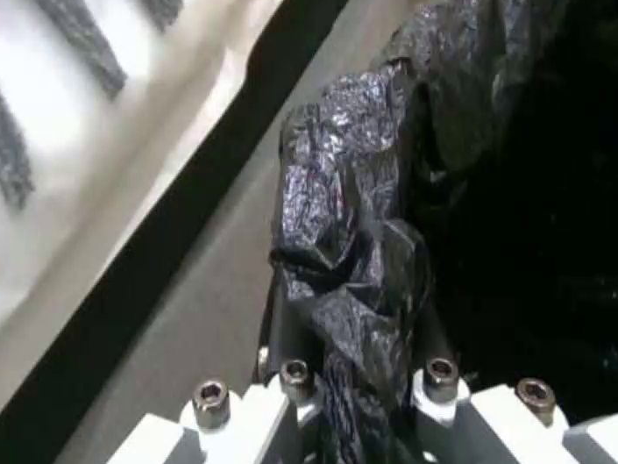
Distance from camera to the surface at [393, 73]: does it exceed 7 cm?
yep
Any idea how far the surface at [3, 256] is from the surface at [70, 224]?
About 3.6 cm, straight-line.
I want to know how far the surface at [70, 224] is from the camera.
Looks like 23.0 cm.
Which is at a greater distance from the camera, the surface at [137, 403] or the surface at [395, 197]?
The surface at [137, 403], by depth.
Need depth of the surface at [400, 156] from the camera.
11.7 cm.
